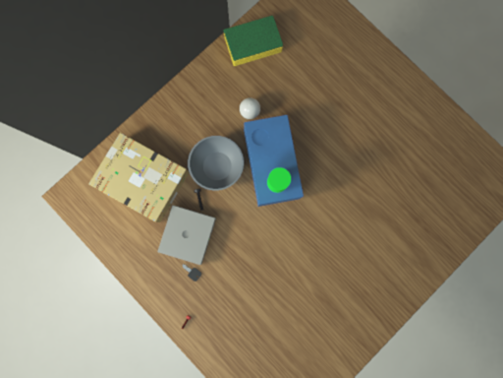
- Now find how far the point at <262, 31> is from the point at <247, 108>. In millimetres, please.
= 175
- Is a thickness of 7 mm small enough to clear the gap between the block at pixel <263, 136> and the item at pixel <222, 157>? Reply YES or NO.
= YES
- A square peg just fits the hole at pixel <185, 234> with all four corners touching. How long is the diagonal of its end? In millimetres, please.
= 15
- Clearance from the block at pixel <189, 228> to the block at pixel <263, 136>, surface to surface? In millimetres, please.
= 90
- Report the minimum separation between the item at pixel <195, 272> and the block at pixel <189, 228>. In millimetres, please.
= 11
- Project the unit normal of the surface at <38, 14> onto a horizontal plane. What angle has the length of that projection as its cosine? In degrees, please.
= 0
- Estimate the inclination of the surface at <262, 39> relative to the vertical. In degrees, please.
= 90
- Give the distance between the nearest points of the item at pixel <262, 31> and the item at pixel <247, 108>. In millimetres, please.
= 85
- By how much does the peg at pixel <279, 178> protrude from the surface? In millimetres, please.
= 46
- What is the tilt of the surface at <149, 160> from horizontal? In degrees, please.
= 0
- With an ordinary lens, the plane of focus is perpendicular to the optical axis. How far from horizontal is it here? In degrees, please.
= 7
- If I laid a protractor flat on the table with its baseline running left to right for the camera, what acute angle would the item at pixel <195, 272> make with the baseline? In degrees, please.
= 38
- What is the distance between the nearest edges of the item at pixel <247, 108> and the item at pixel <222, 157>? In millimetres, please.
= 61
